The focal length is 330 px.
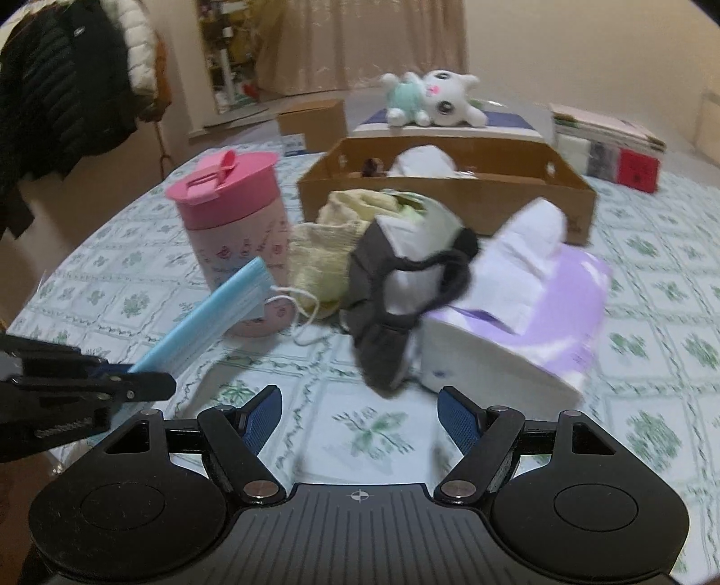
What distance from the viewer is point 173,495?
4.9cm

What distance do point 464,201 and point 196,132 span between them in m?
1.801

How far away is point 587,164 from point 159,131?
181.3 centimetres

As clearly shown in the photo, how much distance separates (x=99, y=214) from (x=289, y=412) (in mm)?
1557

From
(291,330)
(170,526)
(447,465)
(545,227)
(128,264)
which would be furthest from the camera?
(128,264)

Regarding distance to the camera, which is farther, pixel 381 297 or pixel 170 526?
pixel 381 297

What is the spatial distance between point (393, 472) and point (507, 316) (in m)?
0.109

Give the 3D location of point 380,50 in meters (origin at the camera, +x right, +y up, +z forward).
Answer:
(0.132, 1.648, 1.653)

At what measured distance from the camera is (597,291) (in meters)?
0.175

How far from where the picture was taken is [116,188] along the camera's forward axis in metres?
1.205

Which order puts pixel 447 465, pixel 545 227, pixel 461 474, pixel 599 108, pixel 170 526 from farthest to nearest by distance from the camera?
pixel 599 108 > pixel 545 227 > pixel 447 465 > pixel 461 474 > pixel 170 526

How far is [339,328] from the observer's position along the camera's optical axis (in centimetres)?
27.4

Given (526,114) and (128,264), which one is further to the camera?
(526,114)

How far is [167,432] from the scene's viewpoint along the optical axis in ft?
0.244

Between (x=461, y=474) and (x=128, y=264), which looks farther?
(x=128, y=264)

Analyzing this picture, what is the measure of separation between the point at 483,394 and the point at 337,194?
0.217 m

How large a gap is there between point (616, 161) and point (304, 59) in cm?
212.4

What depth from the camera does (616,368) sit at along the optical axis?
0.652ft

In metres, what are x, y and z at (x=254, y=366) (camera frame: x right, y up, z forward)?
(-0.083, -0.043, 0.255)

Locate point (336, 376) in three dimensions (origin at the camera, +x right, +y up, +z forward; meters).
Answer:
(-0.016, -0.046, 0.238)

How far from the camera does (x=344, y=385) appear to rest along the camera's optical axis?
0.231 meters

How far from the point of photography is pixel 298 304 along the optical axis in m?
0.276

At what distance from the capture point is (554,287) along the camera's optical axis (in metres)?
0.174
